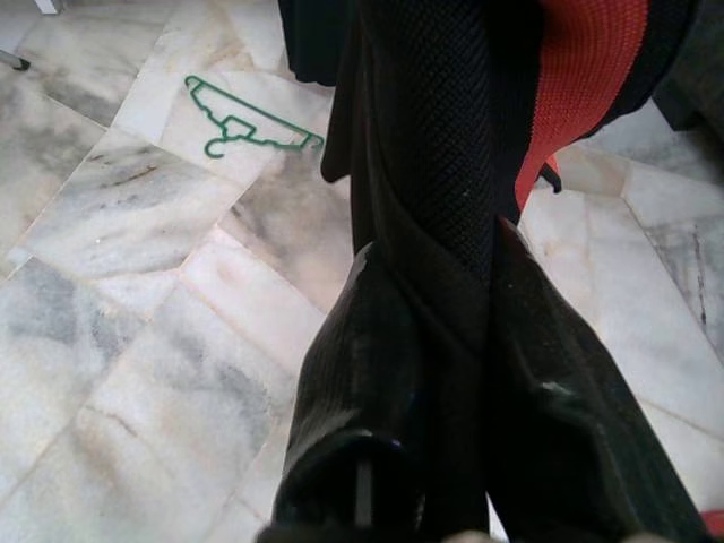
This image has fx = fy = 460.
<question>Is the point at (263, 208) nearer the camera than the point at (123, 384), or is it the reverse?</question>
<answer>The point at (123, 384).</answer>
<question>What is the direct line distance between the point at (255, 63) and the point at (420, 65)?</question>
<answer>About 119.4 centimetres.</answer>
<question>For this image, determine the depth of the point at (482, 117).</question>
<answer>About 6.3 centimetres.</answer>
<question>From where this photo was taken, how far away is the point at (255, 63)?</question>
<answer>About 112.4 centimetres.</answer>
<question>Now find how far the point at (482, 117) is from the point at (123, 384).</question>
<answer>About 82.7 centimetres.</answer>
